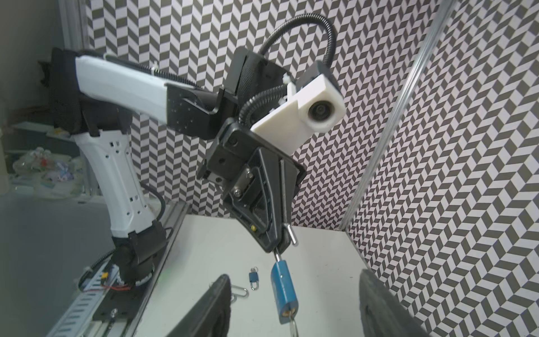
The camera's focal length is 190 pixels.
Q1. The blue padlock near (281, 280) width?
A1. I'd put it at 1.3 cm.

